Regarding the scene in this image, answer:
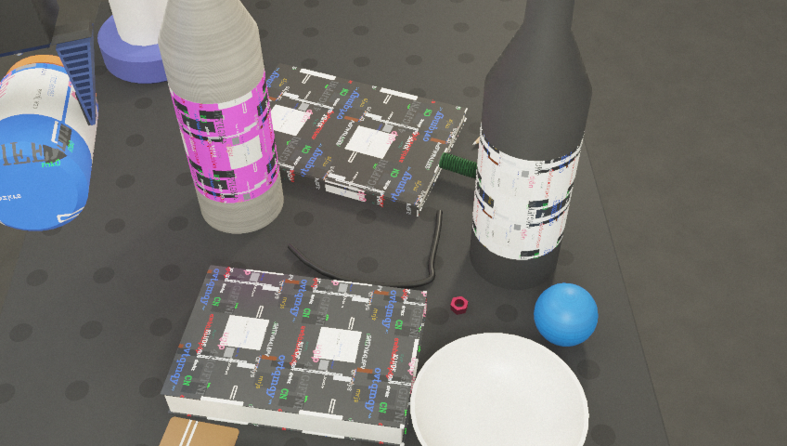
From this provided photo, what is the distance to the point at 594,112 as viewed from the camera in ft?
5.899

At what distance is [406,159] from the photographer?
813 mm

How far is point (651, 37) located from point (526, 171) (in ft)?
4.870

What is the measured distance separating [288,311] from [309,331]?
2.6 centimetres

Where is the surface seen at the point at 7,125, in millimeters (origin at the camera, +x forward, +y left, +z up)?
(551, 246, 62)

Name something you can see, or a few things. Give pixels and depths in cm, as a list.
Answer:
- book (300, 355): 65.1 cm
- jar (43, 146): 54.0 cm

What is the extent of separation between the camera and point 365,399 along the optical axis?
0.625 meters

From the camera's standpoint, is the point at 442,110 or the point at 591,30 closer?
the point at 442,110

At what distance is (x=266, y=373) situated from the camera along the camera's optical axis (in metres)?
0.641

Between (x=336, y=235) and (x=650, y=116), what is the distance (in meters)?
1.198

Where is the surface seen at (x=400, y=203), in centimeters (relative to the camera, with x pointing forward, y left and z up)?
(77.9, -0.6, 1.7)

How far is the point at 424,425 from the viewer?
2.038 ft

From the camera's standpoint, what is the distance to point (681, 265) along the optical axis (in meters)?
1.525

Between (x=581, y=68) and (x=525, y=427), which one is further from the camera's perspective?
(x=525, y=427)

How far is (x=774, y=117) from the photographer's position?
5.851ft

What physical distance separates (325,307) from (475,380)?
130mm

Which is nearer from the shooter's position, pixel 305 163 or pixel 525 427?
pixel 525 427

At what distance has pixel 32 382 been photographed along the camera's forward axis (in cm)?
67.0
